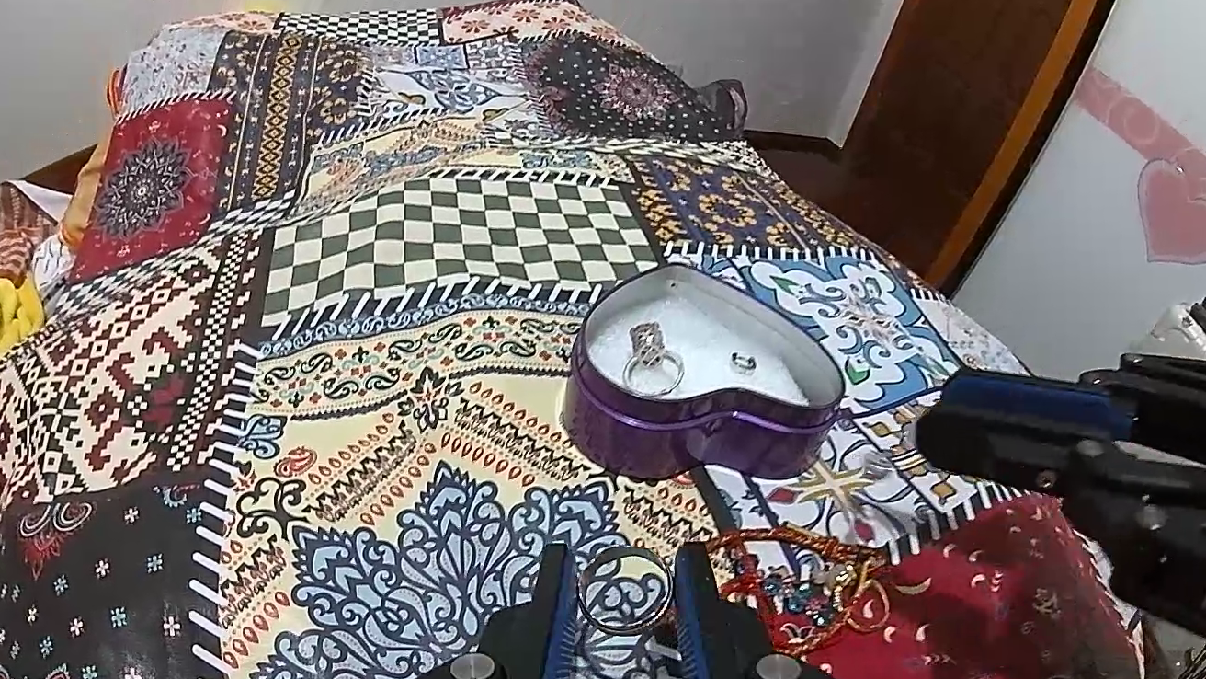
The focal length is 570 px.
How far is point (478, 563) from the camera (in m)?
0.17
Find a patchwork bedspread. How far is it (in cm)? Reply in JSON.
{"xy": [277, 454], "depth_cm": 17.5}
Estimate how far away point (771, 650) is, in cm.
8.6
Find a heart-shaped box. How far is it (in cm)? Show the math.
Position in the image: (762, 421)
Edge pixels: (578, 332), (818, 452)
Size in the image = √((818 − 578)² + (452 − 332)²) = 268 px
Actual size ≈ 9.8 cm
Depth = focal length × actual size ÷ size in the image = 570 × 9.8 ÷ 268 = 20.8 cm
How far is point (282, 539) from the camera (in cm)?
15.2
